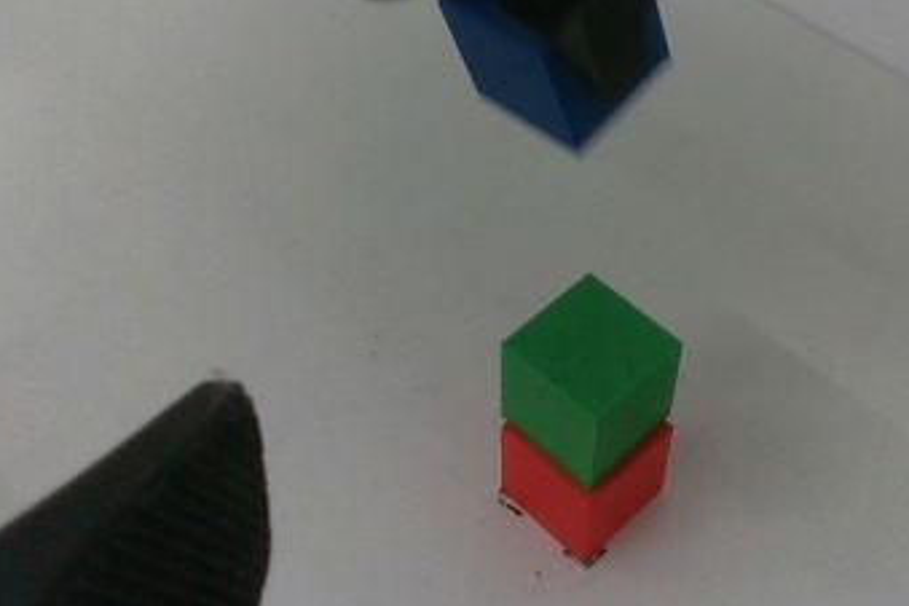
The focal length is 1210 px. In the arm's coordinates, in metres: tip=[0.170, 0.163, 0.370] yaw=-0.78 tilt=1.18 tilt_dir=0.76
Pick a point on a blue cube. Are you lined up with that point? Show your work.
Blue cube: pixel (551, 60)
Going straight down, the gripper lands: below the picture
Gap right in the picture ≈ -0.005 m
Gap up in the picture ≈ 0.209 m
Picture right, in the arm's axes = (cos(yaw), sin(yaw)) = (cos(-0.78), sin(-0.78)) = (0.711, -0.703)
Picture up, in the arm's axes = (-sin(yaw), cos(yaw)) = (0.703, 0.711)
Move = gap right × picture right + gap up × picture up = -0.005 × (0.711, -0.703) + 0.209 × (0.703, 0.711) = (0.143, 0.152) m
Goal = tip + move = (0.170, 0.163) + (0.143, 0.152) = (0.313, 0.315) m
Length of the move = √(0.143² + 0.152²) = 0.209 m
Lined up (within 0.02 m)? 0.209 ≥ 0.02, so no
